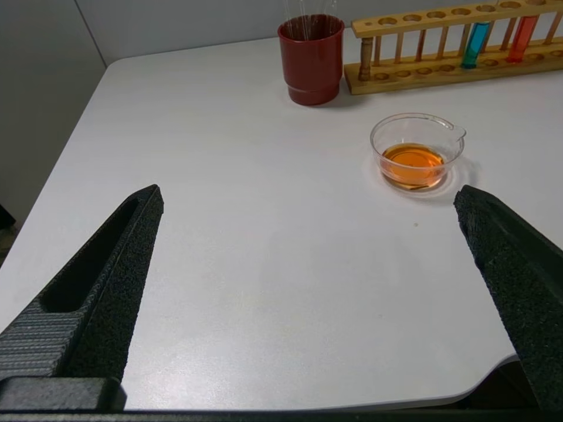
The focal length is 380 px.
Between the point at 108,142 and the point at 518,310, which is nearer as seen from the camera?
the point at 518,310

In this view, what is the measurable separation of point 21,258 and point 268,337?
267 mm

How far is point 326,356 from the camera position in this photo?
27.9cm

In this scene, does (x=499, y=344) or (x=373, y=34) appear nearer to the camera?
(x=499, y=344)

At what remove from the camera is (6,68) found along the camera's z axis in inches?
27.05

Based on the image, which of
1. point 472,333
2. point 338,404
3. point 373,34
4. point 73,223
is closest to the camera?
point 338,404

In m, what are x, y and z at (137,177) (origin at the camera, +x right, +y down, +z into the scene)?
(-0.167, -0.039, 0.437)

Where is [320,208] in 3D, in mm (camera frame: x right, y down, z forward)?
(39, -3, 376)

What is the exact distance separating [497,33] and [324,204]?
1.376 feet

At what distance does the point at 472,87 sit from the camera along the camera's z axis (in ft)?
1.58

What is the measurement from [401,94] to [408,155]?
0.12 metres

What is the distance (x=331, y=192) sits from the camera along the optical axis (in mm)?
389

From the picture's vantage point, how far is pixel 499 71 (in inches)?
19.21

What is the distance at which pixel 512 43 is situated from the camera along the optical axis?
482mm

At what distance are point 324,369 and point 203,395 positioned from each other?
88 mm

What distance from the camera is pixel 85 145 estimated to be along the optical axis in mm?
490

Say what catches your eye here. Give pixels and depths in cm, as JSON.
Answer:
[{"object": "dark red cup", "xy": [311, 59], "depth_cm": 45.5}]

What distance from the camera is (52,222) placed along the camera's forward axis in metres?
0.40
